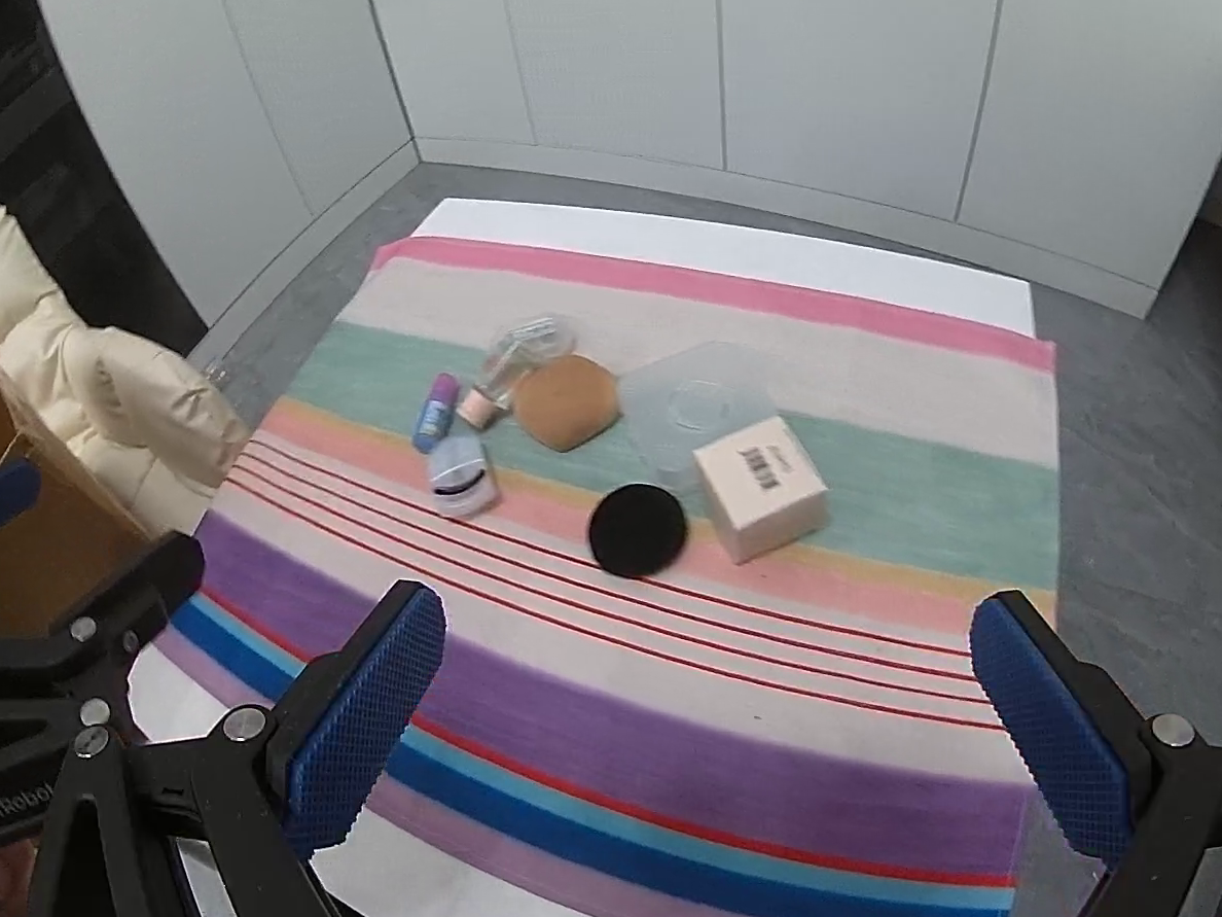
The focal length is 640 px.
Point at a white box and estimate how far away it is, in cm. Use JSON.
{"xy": [765, 491], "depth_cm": 30.3}
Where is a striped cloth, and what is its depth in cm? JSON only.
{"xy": [765, 761], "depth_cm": 26.3}
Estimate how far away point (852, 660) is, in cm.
29.1
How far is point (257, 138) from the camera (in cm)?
102.3
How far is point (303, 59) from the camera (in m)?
1.046
